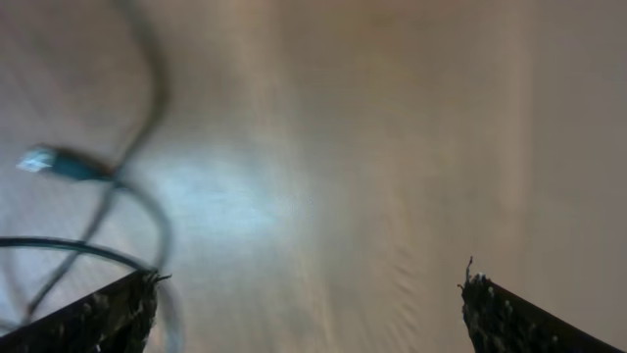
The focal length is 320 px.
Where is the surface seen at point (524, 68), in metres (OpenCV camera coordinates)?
(0.286, -0.148, 0.429)

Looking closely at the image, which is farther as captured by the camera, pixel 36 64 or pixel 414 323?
pixel 414 323

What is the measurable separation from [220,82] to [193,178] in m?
0.081

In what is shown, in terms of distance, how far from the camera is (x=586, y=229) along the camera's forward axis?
456mm

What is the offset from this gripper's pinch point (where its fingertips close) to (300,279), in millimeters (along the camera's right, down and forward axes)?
(-14, 73, 236)

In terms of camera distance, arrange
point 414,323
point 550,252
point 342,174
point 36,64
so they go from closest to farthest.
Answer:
point 36,64, point 342,174, point 414,323, point 550,252

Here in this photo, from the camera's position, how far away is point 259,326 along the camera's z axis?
0.320m

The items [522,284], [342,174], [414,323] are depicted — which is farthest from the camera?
[522,284]

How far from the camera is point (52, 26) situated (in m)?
0.203

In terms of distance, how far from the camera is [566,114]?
0.433 metres

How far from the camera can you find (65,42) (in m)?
0.207

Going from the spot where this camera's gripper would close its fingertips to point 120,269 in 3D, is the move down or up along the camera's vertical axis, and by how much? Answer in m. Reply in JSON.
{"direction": "down", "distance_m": 0.039}

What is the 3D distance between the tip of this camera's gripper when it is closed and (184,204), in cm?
19.9

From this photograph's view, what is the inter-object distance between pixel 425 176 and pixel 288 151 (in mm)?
182

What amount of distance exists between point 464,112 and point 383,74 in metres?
0.135

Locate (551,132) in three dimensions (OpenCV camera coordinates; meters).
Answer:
(0.343, -0.064, 0.457)

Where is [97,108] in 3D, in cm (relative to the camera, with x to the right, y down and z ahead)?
(-15.3, -4.8, 22.3)

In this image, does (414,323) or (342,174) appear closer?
(342,174)

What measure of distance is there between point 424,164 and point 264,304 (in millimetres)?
239

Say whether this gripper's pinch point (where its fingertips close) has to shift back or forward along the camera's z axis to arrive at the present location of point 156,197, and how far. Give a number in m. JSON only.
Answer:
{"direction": "forward", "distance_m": 0.157}

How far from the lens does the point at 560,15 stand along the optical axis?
406 millimetres

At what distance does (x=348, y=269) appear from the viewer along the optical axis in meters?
0.357

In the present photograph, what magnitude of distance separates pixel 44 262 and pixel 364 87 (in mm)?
302

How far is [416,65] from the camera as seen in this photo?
344 mm

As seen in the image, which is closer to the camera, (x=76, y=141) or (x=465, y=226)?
(x=76, y=141)

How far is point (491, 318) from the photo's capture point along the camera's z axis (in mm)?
81

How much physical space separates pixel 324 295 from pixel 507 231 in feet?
1.064
